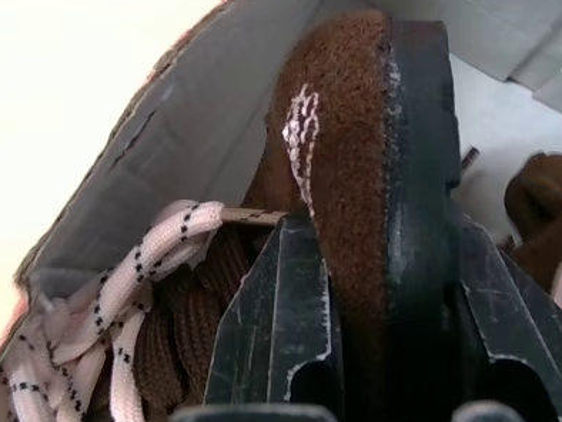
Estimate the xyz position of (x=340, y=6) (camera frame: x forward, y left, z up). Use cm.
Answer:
(18.7, -2.0, 6.9)

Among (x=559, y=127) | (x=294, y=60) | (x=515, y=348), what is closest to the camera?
(x=515, y=348)

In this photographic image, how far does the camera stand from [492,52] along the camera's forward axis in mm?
176

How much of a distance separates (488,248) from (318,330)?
0.03 meters

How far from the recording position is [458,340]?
66 mm

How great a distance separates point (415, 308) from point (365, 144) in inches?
0.82

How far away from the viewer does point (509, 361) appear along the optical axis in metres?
0.06

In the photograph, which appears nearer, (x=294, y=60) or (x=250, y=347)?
(x=250, y=347)

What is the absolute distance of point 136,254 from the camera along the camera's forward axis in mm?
108

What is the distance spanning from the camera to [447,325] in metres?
0.07

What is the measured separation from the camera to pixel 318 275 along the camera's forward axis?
0.234 feet

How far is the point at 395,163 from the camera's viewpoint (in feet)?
0.22

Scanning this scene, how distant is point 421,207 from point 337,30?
0.102 ft

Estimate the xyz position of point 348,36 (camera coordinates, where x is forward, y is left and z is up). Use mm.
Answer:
(78, -10, 25)

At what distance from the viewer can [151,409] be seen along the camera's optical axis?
108 millimetres

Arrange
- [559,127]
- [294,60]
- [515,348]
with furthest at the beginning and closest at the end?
1. [559,127]
2. [294,60]
3. [515,348]

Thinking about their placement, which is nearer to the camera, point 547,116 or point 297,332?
point 297,332

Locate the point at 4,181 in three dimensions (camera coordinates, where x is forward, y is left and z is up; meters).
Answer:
(0.178, 0.083, 0.009)

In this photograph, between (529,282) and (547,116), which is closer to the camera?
(529,282)

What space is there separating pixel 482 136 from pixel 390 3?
5.3 centimetres

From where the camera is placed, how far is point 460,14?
16.9 cm

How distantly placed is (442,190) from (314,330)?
2.3 centimetres

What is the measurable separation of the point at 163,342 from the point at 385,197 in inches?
2.42
